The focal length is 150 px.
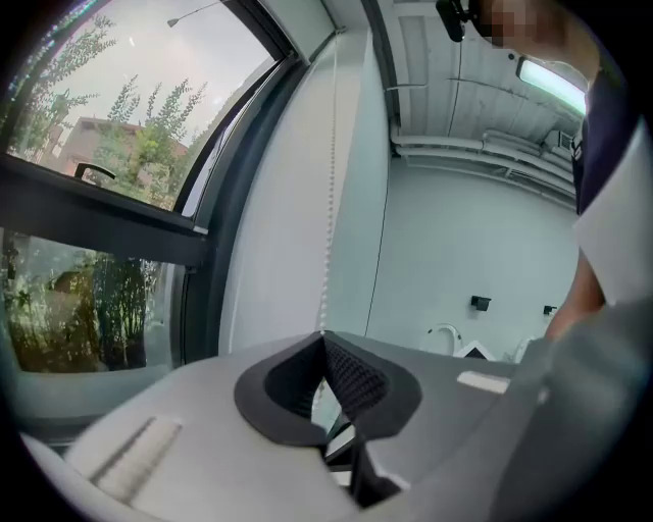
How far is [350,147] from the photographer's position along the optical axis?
0.224 m

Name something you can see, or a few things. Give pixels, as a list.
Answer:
- bead chain (329, 205)

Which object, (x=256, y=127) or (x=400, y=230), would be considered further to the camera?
(x=400, y=230)

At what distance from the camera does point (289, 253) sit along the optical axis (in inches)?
9.44

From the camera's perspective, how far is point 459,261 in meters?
1.237

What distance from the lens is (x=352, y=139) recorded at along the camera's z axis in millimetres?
227

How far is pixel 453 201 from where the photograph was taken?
54.99 inches

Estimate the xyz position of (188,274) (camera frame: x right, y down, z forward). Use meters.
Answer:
(-0.341, 0.041, 0.316)

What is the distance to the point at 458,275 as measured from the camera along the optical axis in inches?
47.48

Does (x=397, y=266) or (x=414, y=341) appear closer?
(x=414, y=341)

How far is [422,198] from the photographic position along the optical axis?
5.020 feet

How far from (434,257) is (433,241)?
0.177 metres

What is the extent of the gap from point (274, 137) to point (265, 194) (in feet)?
0.593

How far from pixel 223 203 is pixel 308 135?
0.230 metres

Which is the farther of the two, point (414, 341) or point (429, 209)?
point (429, 209)

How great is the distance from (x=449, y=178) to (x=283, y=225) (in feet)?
7.326

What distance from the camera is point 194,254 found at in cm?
27.2

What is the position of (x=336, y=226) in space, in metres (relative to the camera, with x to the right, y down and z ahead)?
(0.019, -0.045, 0.213)
